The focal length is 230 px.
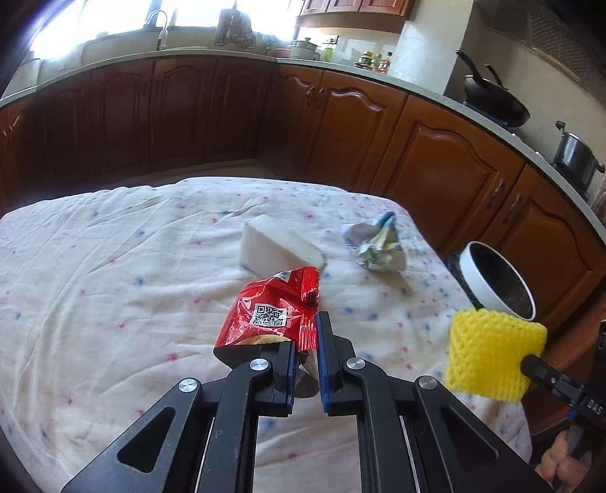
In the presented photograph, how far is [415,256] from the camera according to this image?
0.349 metres

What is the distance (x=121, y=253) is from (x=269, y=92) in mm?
1377

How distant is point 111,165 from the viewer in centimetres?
89.5

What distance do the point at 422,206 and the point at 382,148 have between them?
0.845 feet

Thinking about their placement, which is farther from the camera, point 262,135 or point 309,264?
point 262,135

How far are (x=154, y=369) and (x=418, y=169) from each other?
0.829 meters

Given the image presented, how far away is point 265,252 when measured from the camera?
0.229m

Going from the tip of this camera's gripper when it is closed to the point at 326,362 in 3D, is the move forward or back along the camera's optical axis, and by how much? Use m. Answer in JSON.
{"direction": "back", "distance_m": 0.049}

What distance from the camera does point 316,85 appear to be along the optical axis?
0.889 metres

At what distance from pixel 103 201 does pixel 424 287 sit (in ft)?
1.683

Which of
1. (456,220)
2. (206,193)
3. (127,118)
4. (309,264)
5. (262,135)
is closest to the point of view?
(309,264)

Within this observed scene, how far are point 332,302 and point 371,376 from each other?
17.5 cm

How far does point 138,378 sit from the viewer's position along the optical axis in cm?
14.5

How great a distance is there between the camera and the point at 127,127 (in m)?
0.826

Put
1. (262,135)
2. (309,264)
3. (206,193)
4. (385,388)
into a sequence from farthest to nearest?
(262,135) → (206,193) → (309,264) → (385,388)

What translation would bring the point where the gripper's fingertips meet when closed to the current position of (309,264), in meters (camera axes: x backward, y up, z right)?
(-0.078, 0.032, 0.006)

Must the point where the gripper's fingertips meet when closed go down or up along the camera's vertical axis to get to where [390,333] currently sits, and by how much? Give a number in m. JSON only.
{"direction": "down", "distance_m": 0.041}

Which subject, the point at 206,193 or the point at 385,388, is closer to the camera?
the point at 385,388

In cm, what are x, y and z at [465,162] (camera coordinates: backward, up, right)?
(-53.7, 29.4, 48.2)

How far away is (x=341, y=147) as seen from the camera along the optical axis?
90.6cm

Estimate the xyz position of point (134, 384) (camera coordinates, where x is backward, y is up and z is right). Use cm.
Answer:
(-14.0, -10.3, -14.0)

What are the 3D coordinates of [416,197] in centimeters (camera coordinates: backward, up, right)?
(-71.6, 21.6, 38.4)

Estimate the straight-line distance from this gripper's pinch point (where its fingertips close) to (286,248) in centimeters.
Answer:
9.8

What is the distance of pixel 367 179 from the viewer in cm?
85.6

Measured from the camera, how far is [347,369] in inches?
2.99

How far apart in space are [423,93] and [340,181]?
0.520 m

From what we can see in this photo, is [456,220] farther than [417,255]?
Yes
